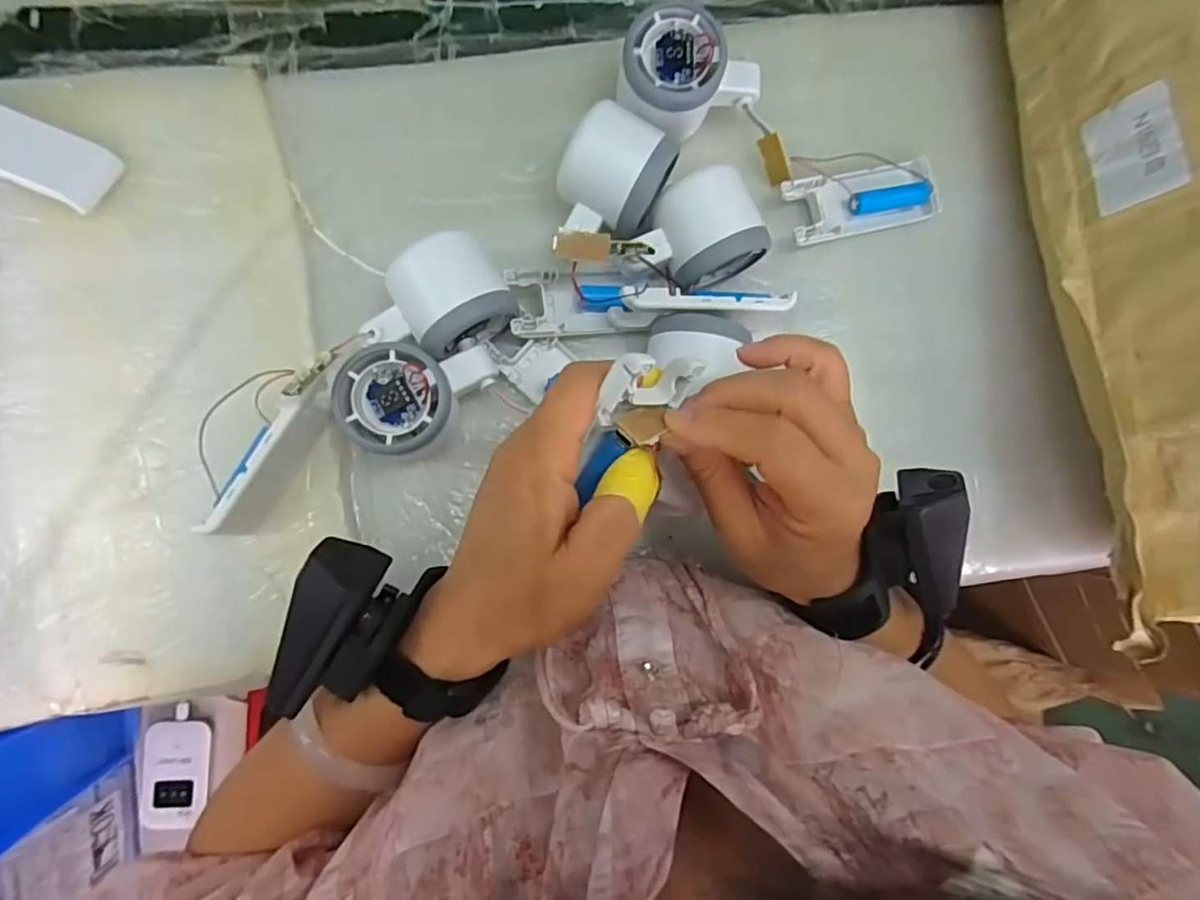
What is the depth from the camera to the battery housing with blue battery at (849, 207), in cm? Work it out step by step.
Edges: (782, 199), (929, 169)
Physical size across the view ≈ 9.5 cm
Size in the image = √((929 - 782)² + (199 - 169)²) = 150 px
Focal length ≈ 610 px
Distance from the camera = focal length × physical size / size in the image = 610 × 9.5 / 150 = 38.6 cm
